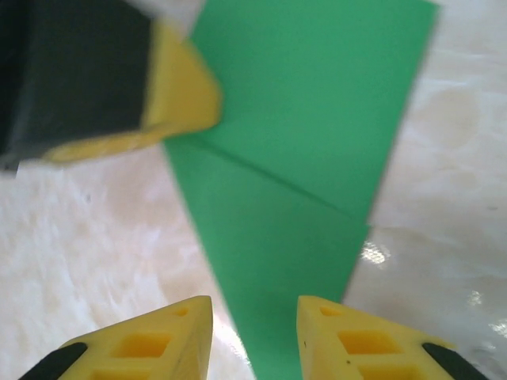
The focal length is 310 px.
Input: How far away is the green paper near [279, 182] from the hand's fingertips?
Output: Around 6.8 cm to the green paper near [279, 182].
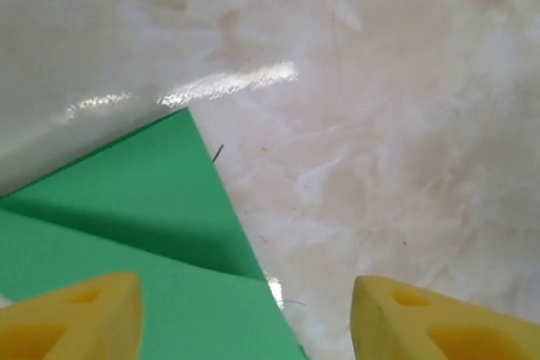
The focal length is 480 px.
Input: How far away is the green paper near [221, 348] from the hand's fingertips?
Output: Around 8.2 cm to the green paper near [221, 348].
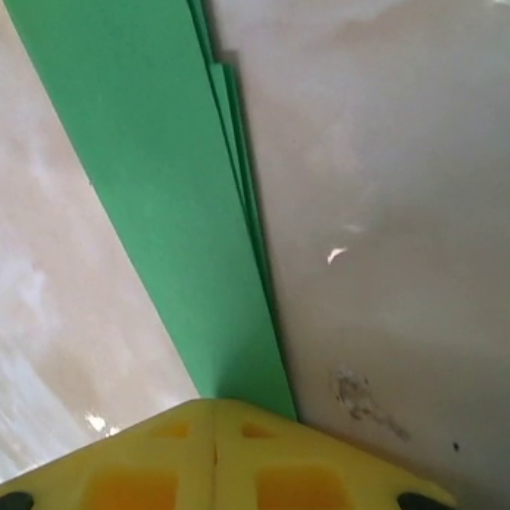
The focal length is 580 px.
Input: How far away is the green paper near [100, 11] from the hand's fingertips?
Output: Around 6.7 cm to the green paper near [100, 11].
